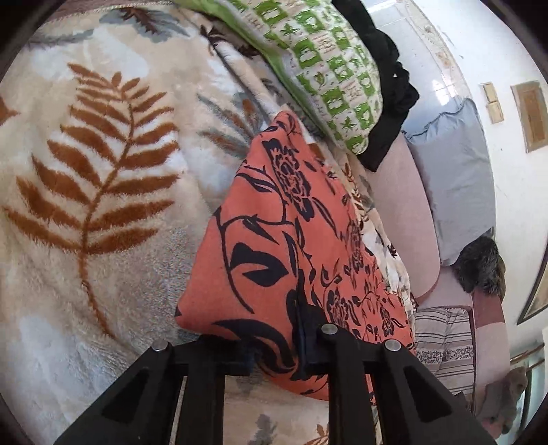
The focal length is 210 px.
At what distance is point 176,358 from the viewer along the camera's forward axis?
0.216ft

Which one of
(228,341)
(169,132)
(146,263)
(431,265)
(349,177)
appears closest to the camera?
(228,341)

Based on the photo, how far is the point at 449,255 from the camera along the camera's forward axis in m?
0.69

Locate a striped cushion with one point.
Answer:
(441, 342)

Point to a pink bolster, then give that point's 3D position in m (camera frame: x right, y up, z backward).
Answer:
[401,212], at (0.370, 0.066, -0.526)

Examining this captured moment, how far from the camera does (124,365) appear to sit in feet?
0.22

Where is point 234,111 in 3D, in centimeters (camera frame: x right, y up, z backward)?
(-4.3, 13.7, -20.1)

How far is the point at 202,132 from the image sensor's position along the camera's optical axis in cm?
15.9

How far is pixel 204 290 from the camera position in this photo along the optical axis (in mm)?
77

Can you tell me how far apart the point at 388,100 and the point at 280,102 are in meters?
0.33

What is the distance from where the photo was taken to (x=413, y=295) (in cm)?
69.5

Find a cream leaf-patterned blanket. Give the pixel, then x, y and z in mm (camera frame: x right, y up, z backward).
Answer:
[103, 171], at (-98, 37, -87)

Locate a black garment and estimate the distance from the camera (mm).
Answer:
(386, 103), 396 mm

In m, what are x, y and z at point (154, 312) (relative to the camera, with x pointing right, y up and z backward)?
(-0.063, -0.041, -0.093)

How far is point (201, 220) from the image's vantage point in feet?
0.43

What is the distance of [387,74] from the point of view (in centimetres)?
34.0

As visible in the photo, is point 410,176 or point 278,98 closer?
point 278,98

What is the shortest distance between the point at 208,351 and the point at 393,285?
2.027 feet

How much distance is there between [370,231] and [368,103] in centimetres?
29.6

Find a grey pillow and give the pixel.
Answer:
(455, 171)

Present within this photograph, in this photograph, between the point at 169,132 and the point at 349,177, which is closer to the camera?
the point at 169,132

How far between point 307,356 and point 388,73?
57.9 cm
